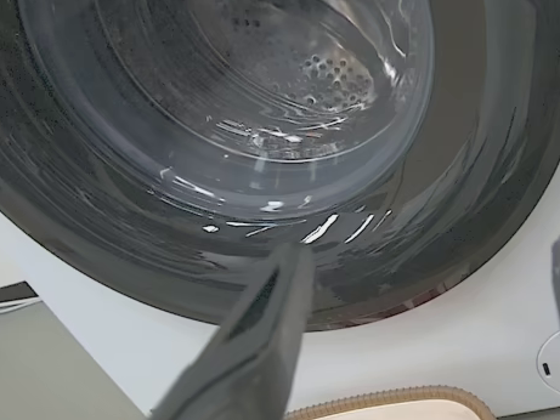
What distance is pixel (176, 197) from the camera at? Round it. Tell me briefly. Looks like 52 centimetres.
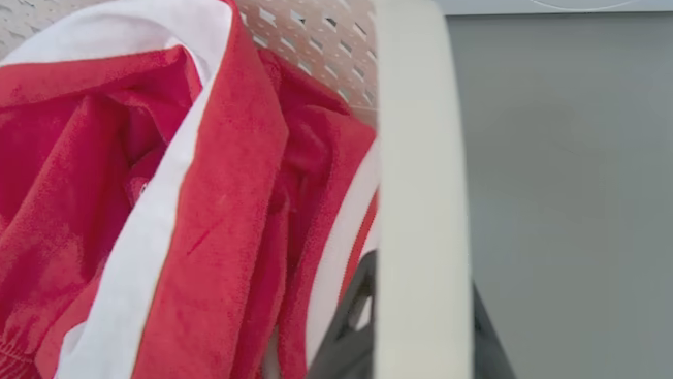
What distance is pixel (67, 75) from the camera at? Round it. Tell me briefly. Looks like 19 centimetres.
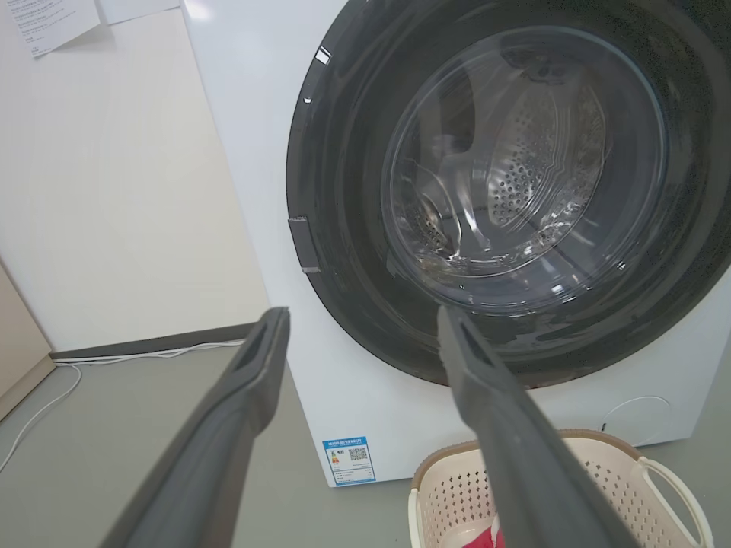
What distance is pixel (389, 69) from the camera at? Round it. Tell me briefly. Looks like 34 centimetres.
